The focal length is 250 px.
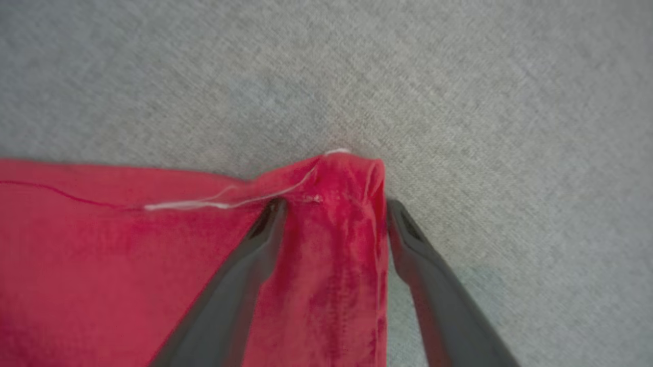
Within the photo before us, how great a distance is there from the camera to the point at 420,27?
0.091m

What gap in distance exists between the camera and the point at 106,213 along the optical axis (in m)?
0.092

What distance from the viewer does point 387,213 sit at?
0.098m

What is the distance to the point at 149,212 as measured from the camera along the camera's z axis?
3.68 inches

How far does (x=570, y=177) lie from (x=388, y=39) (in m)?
0.098

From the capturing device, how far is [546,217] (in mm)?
105

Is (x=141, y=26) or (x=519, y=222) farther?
(x=519, y=222)

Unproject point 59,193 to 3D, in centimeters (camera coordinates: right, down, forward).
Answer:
(-9.9, 0.4, 9.0)

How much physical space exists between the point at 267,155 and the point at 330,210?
3.2 centimetres

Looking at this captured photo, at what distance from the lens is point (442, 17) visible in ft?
0.301

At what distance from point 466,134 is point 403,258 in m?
0.055

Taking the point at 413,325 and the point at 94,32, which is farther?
the point at 413,325

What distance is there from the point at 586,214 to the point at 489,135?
0.205 feet

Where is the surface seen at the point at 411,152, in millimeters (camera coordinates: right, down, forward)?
(34, -12, 96)

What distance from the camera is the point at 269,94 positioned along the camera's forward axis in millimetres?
90

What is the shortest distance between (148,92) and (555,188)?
166 millimetres

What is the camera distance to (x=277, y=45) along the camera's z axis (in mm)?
88

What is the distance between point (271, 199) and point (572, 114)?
0.429 feet

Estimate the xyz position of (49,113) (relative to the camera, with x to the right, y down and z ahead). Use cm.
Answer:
(-10.0, -2.6, 8.7)

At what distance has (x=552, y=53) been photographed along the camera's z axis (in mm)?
98
